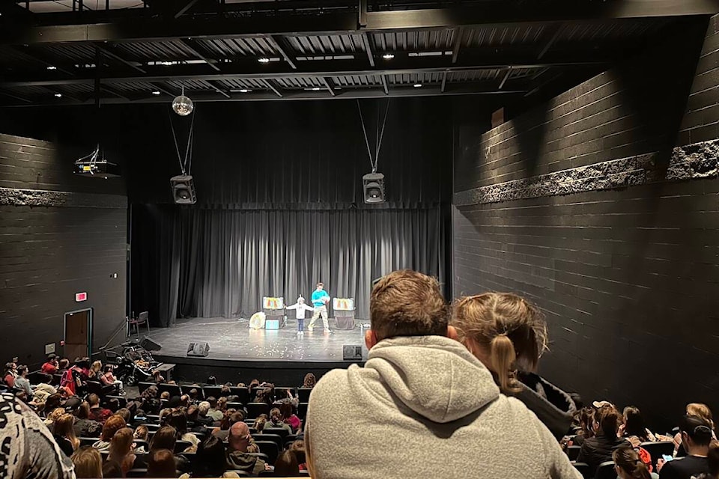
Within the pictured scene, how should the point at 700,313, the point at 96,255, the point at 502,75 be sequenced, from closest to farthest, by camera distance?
the point at 700,313, the point at 502,75, the point at 96,255

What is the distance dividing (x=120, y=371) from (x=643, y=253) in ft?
32.5

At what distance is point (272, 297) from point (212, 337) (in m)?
2.89

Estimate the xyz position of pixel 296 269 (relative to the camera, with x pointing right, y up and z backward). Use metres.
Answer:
(-2.02, -0.98, -17.45)

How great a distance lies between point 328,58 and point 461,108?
507 cm

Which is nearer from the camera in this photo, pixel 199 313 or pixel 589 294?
pixel 589 294

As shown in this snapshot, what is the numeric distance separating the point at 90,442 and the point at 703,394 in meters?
5.94

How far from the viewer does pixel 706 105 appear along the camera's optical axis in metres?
5.14

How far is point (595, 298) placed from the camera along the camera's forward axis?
708cm

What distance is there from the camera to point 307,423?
1211 millimetres

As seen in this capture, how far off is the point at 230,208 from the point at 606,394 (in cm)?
1210

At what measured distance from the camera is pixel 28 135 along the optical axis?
13.2 m

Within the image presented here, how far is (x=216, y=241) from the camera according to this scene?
17.6m

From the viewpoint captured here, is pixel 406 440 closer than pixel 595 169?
Yes

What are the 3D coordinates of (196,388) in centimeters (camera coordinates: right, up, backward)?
(-243, -223, -807)

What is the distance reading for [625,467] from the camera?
3.21 metres

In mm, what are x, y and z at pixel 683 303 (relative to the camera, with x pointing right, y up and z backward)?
(3255, -643, -5426)

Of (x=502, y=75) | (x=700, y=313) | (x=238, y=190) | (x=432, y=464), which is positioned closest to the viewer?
(x=432, y=464)

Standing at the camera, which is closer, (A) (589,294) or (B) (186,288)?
(A) (589,294)

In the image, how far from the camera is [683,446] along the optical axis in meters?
3.85

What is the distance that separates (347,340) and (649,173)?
9.29 m

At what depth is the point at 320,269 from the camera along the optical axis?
17375mm

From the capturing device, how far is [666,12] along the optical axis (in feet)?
18.7
